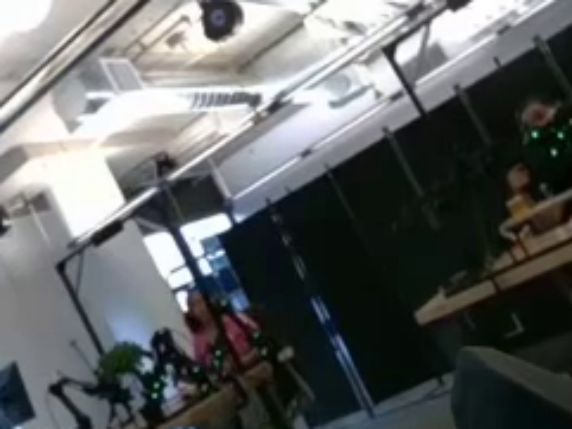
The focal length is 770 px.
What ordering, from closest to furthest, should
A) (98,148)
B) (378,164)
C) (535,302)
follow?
1. (535,302)
2. (378,164)
3. (98,148)

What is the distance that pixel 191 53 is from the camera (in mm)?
4291

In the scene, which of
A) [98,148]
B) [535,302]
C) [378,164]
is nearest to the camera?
[535,302]

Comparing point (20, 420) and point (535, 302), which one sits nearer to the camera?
point (535, 302)

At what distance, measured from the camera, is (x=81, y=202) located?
444.1 centimetres

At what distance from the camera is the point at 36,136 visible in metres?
4.280

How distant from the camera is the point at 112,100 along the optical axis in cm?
377.7

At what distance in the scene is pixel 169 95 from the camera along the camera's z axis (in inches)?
161.69

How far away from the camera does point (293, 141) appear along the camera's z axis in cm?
412.6

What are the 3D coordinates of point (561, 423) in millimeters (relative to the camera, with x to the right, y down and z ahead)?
(29, 22, 86)

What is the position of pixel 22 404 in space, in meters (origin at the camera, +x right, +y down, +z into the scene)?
(-1.429, 1.028, 3.967)

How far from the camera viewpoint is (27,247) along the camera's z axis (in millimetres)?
4437

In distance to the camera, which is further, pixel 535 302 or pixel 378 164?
pixel 378 164

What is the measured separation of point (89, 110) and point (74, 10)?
2.144 ft

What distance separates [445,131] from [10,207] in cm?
258.4

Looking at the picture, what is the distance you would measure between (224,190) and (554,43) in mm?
1821

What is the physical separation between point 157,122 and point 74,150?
1.832 ft

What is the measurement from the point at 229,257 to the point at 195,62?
1.093m

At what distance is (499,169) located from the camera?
323.9cm

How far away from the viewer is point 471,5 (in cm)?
343.0

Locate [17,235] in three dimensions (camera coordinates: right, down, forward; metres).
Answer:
(-1.613, 0.122, 4.451)

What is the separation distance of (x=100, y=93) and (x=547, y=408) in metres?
3.781
